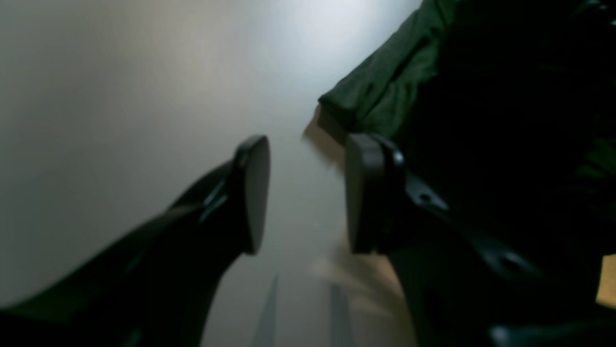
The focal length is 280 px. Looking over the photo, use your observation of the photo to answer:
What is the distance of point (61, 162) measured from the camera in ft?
0.536

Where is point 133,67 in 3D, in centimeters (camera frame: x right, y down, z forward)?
(-11.5, -7.0, 18.6)

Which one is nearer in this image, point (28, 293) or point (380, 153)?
point (380, 153)

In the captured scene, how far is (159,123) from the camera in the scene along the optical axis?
18.1cm

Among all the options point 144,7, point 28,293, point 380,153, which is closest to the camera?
point 380,153

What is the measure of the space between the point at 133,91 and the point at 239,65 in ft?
0.234

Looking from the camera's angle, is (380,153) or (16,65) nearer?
(380,153)

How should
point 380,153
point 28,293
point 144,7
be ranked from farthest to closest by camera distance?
point 144,7, point 28,293, point 380,153

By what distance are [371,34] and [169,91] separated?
0.170 metres

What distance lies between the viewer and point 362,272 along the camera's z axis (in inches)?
7.43

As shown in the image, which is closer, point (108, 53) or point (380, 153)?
point (380, 153)

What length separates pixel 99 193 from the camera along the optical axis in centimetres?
16.4

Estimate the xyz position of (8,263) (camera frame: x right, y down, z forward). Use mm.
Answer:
(-157, 47, 146)

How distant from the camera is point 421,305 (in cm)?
7.8

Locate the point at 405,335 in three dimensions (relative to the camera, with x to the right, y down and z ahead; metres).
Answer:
(0.067, 0.111, 0.184)

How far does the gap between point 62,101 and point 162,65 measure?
0.061 metres

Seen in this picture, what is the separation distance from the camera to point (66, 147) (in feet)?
0.544

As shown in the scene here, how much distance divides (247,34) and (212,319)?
7.74 inches

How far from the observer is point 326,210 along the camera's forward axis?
0.634 ft

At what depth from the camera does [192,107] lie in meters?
0.189

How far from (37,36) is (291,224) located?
0.655 feet

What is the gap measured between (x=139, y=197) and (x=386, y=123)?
172mm

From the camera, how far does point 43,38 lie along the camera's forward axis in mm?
178
